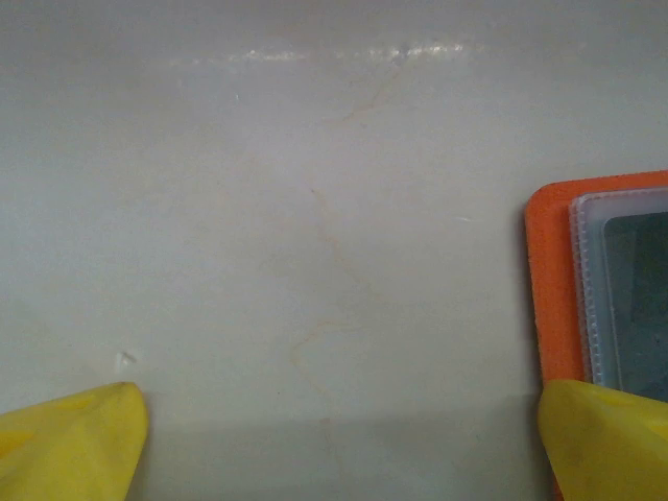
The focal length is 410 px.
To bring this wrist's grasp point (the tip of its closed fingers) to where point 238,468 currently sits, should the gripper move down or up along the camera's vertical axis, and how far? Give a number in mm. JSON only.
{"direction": "down", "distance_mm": 17}

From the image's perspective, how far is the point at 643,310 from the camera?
94mm

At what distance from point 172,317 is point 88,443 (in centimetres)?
3.1

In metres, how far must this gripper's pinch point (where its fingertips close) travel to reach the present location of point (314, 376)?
0.009

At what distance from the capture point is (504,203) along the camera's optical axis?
0.102 m

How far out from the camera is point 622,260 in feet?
0.308

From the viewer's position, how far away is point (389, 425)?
0.099 m

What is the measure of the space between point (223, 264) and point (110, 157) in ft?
0.125

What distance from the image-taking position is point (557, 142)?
103mm

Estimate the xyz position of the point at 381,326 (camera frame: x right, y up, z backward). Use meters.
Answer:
(0.011, -0.018, -0.099)

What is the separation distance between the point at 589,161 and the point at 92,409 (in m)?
0.125

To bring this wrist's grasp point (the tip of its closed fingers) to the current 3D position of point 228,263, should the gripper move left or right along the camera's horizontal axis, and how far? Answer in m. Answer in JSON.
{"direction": "left", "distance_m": 0.027}

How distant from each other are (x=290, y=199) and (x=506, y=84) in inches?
2.43

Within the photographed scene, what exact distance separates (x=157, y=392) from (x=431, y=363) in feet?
0.217

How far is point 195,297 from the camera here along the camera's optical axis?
0.098 metres

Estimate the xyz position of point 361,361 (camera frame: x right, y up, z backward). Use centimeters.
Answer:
(0.7, -2.7, -9.9)

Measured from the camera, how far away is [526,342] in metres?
0.100

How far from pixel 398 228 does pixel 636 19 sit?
0.082m

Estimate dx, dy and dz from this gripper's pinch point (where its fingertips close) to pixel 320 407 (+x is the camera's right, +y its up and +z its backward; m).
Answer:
(-0.005, -0.003, -0.005)

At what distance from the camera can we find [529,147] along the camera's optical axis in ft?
0.336

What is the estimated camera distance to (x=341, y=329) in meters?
0.099

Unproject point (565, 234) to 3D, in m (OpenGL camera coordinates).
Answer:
(0.054, 0.004, -0.096)
